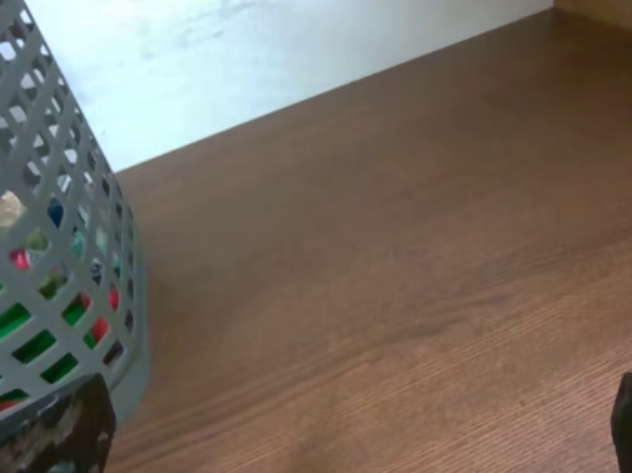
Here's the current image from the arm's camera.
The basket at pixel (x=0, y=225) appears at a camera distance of 9.8 inches.
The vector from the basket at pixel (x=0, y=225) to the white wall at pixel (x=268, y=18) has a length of 16.7 inches.
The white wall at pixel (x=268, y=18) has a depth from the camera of 22.6 inches.
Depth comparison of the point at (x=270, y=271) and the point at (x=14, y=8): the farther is the point at (x=270, y=271).
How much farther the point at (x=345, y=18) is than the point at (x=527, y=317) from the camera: 11.6 inches.
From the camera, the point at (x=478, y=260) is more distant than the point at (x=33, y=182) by 2.3 inches.
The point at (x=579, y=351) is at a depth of 10.9 inches.
